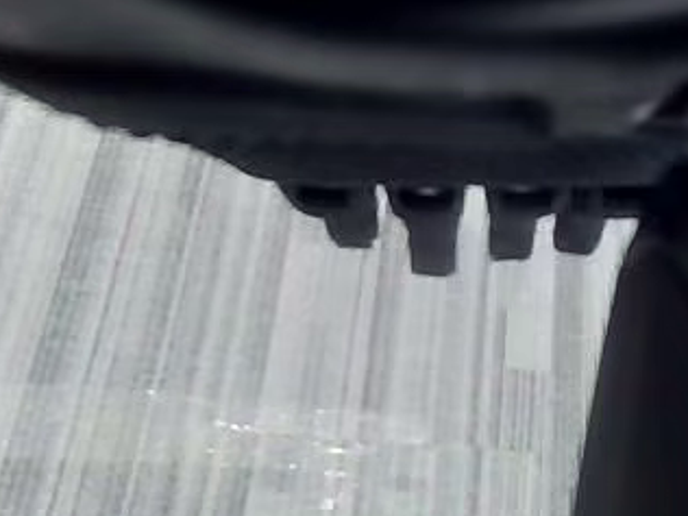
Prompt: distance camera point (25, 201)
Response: Point (25, 201) sits about 65.5 centimeters away.

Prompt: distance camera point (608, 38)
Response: Point (608, 38) sits about 4.2 centimeters away.

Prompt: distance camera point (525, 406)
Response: Point (525, 406) sits about 59.2 centimeters away.

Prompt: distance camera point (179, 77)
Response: Point (179, 77) sits about 5.2 centimeters away.

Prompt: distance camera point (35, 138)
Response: Point (35, 138) sits about 67.3 centimeters away.

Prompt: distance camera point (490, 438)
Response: Point (490, 438) sits about 58.1 centimeters away.

